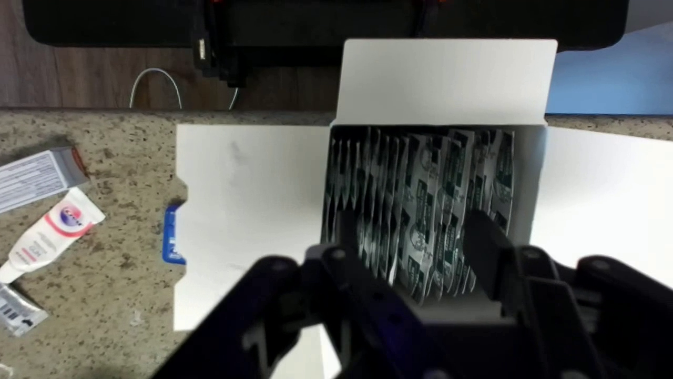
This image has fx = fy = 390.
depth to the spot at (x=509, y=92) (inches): 6.9
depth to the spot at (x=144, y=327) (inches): 14.0
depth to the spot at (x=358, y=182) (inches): 8.3
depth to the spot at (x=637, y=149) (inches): 6.8
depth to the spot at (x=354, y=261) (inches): 4.8
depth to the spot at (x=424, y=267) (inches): 8.6
